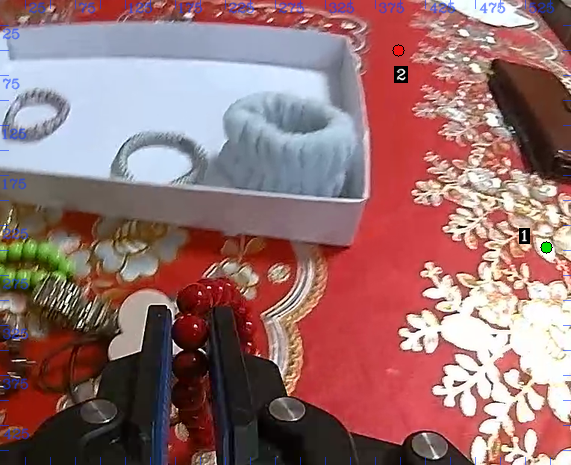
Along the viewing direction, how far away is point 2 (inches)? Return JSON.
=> {"estimate_in": 17.3}
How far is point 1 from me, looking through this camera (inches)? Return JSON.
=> {"estimate_in": 10.5}
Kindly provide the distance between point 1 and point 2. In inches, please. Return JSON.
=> {"estimate_in": 10.4}
